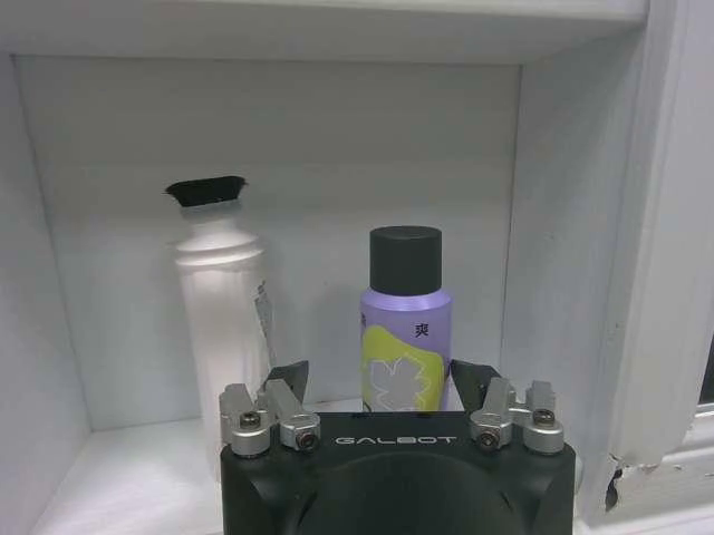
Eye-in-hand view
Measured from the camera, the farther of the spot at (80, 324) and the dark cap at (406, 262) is the spot at (80, 324).
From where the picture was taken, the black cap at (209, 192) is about 189mm away.
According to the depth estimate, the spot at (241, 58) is 225mm from the camera.
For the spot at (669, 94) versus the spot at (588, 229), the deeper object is the spot at (588, 229).
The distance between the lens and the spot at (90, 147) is 226mm.
